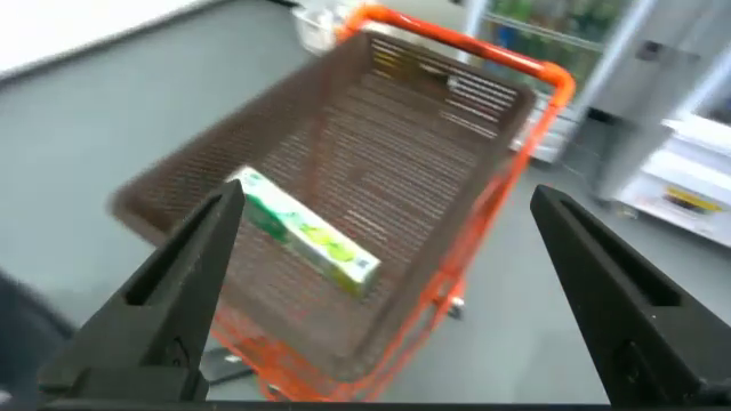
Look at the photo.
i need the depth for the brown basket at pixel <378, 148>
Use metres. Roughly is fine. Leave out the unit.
0.62
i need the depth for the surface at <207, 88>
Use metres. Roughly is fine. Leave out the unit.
2.02
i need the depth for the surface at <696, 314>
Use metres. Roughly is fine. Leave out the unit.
0.07
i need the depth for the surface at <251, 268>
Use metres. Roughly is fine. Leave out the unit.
0.47
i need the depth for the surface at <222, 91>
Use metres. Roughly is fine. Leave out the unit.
2.03
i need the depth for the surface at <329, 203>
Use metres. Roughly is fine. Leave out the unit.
0.55
